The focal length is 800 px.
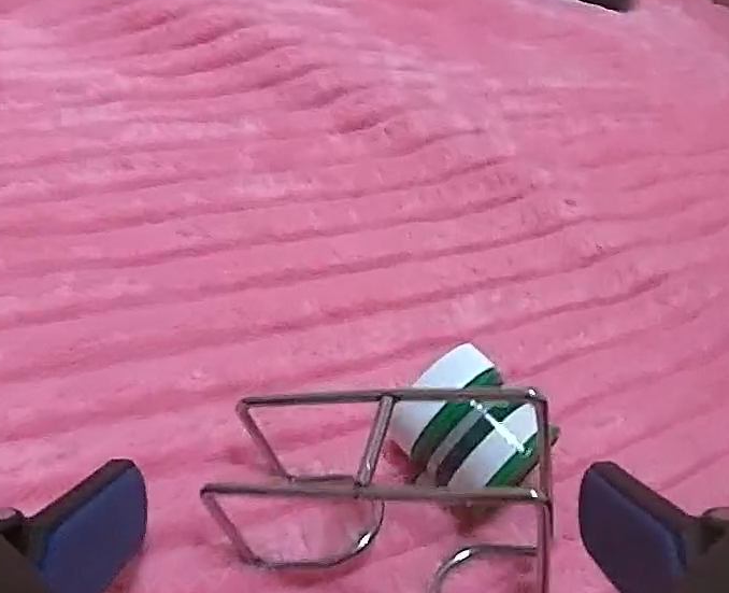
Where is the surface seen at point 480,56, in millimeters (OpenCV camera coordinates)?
(59, -122, 394)

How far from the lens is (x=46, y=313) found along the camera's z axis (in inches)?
7.88

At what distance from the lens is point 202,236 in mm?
240

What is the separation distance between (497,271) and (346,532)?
115 millimetres

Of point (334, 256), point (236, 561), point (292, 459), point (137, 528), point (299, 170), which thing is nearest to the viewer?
point (137, 528)

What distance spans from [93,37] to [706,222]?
27.5cm

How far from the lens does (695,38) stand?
1.843ft

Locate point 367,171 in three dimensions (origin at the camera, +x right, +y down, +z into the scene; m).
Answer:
(0.001, -0.045, 0.287)

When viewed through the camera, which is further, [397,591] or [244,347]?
[244,347]

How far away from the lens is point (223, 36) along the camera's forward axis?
0.324 metres

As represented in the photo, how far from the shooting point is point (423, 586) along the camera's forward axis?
6.75 inches

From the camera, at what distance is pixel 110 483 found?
136mm

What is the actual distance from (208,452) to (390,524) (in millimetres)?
46

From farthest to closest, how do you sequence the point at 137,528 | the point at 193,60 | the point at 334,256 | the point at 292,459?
the point at 193,60 → the point at 334,256 → the point at 292,459 → the point at 137,528

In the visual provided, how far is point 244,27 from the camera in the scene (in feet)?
1.071

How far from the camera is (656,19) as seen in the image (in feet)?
1.868

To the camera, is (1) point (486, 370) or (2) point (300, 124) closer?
(1) point (486, 370)

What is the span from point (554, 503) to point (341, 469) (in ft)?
0.180

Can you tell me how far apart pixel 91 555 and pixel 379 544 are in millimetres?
74

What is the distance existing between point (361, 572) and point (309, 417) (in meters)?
0.044

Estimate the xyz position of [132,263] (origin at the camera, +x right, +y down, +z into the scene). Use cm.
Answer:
(-6.6, -0.9, 22.5)

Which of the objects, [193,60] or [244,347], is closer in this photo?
[244,347]

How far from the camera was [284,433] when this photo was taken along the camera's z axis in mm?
194
